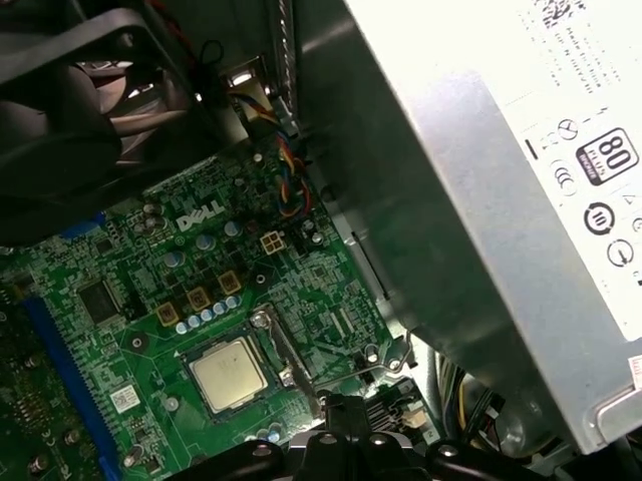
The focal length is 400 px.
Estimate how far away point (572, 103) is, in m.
0.081
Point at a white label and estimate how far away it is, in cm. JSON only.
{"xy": [125, 400], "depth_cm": 21.3}
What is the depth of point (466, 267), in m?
0.090
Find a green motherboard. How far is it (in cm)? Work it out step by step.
Position in the image: (206, 310)
Edges: (84, 381), (343, 243)
Size in the image = sqrt((343 - 84)^2 + (381 - 243)^2) = 293 px
Real size: about 16.0 cm
Depth = focal length * real size / size in the image = 400 * 16.0 / 293 = 21.8 cm
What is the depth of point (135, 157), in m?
0.158
